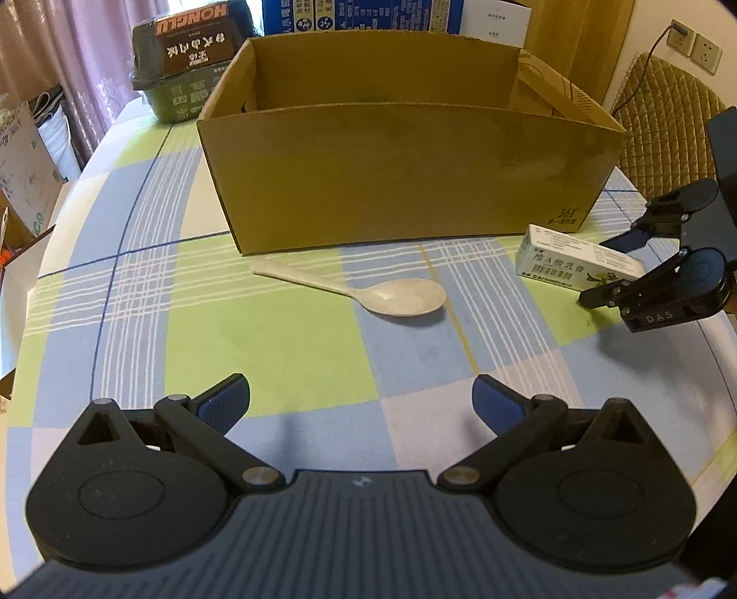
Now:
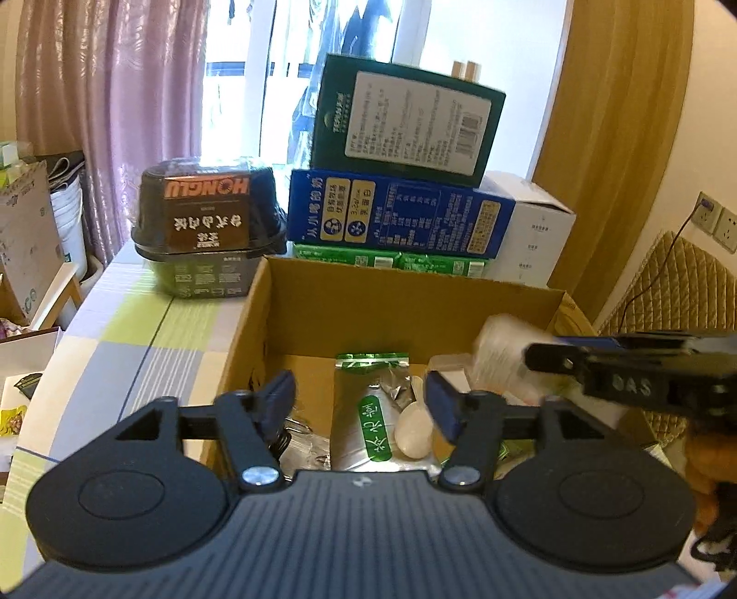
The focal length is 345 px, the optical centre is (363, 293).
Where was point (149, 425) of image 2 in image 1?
on the gripper
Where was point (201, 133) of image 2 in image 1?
hidden
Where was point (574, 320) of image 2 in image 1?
[536, 67]
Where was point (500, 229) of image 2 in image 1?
[456, 13]
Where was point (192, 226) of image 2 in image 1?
[183, 51]
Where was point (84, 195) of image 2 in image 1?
[69, 121]
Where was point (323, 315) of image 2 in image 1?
[304, 80]
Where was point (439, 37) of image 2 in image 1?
out of view
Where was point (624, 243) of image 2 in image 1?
[603, 62]
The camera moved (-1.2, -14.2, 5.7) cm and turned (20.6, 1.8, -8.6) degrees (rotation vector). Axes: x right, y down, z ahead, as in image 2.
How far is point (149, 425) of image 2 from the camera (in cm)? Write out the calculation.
Same point in image 1: it moves with the camera, so can't triangulate
Estimated depth ~ 7.7 cm
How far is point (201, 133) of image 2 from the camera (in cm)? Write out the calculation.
Same point in image 1: hidden, so can't triangulate
Estimated depth ~ 112.2 cm
